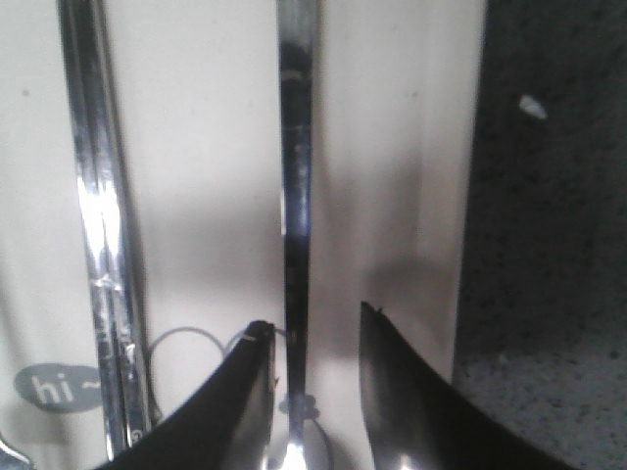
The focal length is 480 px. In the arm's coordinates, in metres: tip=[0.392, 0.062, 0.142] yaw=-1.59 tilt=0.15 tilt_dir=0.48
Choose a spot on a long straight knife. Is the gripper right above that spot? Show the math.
Long straight knife: at (81, 17)
Where the gripper would land: (326, 322)
Gap right in the picture ≈ -0.055 m
Gap up in the picture ≈ 0.080 m
Picture right, in the arm's axes = (cos(yaw), sin(yaw)) = (cos(-1.59), sin(-1.59)) = (-0.019, -1.000)
Picture up, in the arm's axes = (-sin(yaw), cos(yaw)) = (1.000, -0.019)
Move = gap right * picture right + gap up * picture up = -0.055 * (-0.019, -1.000) + 0.080 * (1.000, -0.019) = (0.081, 0.053) m
Goal = tip + move = (0.392, 0.062) + (0.081, 0.053) = (0.473, 0.115) m
Distance to move = sqrt(0.081^2 + 0.053^2) = 0.097 m
Lined up (within 0.02 m)? 0.097 >= 0.02, so no
